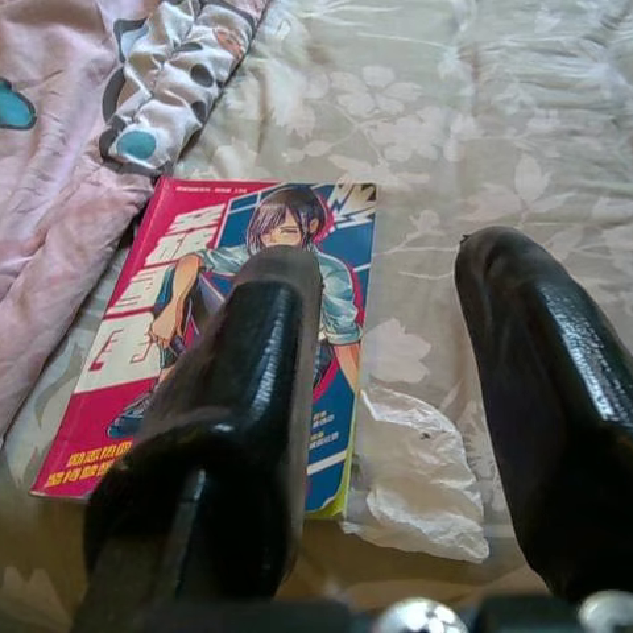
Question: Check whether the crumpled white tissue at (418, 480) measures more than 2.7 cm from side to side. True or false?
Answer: True.

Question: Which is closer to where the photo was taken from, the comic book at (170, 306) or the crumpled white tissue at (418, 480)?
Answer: The crumpled white tissue.

